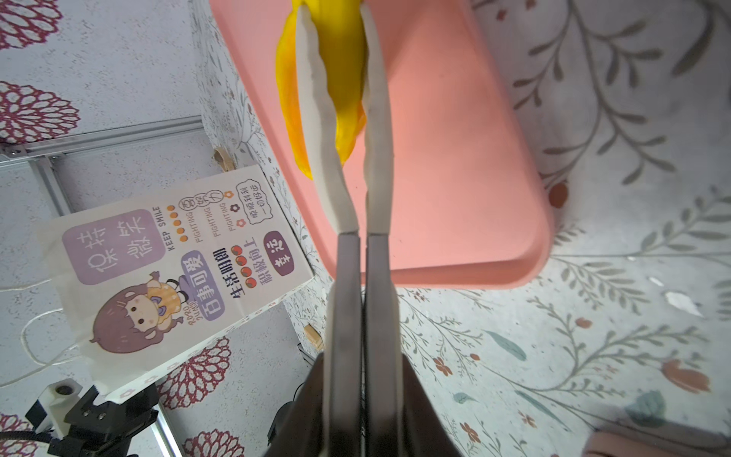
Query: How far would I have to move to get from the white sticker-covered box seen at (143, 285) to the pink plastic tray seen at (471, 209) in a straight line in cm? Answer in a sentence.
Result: The distance separating the white sticker-covered box seen at (143, 285) and the pink plastic tray seen at (471, 209) is roughly 40.0 cm.
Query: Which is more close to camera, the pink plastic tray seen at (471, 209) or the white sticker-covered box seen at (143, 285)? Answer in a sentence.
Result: Of the two, the pink plastic tray seen at (471, 209) and the white sticker-covered box seen at (143, 285), the one nearest the camera is the pink plastic tray.
